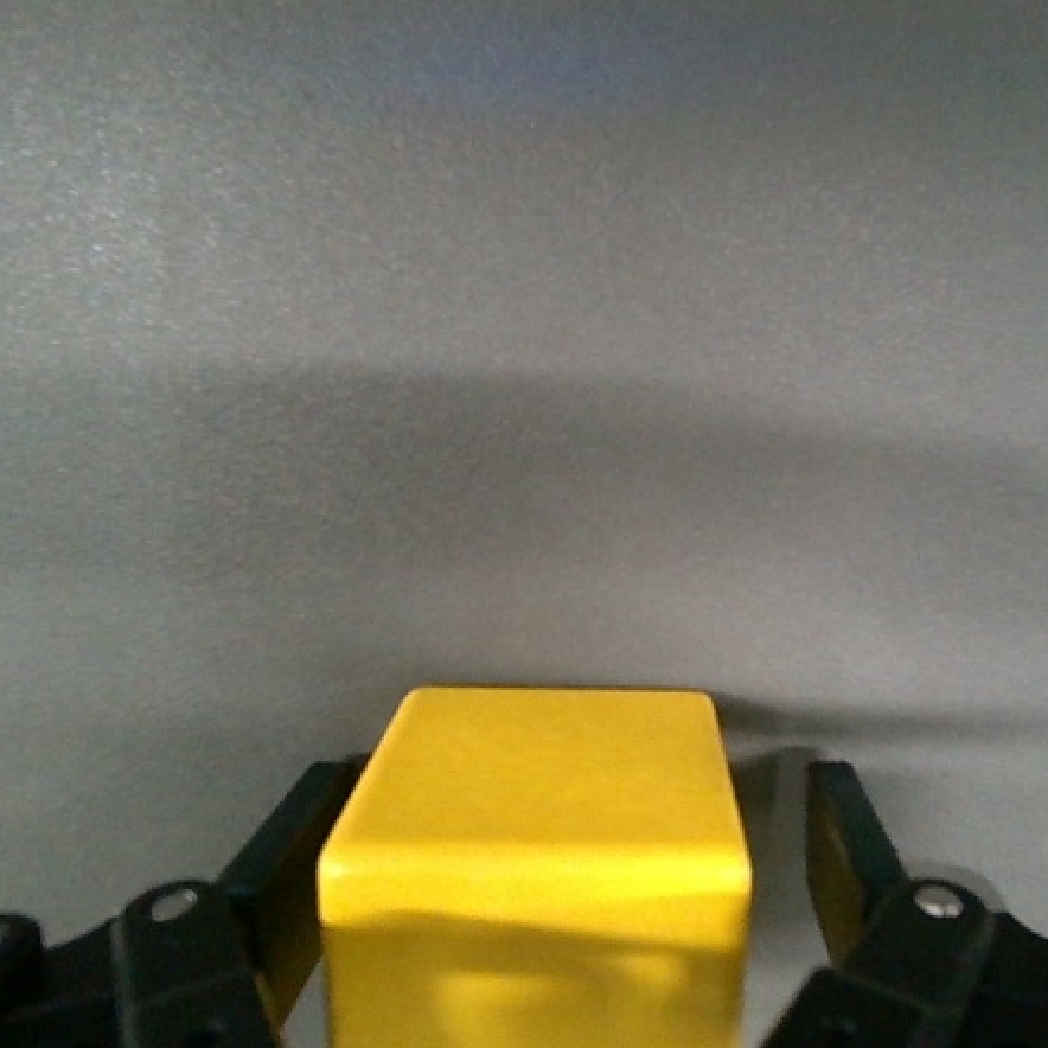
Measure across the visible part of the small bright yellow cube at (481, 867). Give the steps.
Actual size: about 4.8 cm
Edge pixels: (321, 867), (748, 867)
Apparent size = 748 - 321 = 427 px
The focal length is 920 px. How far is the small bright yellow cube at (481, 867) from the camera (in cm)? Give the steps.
Depth = focal length * actual size / apparent size = 920 * 4.8 / 427 = 10.3 cm
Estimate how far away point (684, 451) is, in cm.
14.4
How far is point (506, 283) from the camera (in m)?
0.139
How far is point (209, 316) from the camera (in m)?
0.138
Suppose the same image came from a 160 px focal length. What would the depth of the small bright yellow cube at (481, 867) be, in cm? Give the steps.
Depth = focal length * actual size / apparent size = 160 * 4.8 / 427 = 1.8 cm
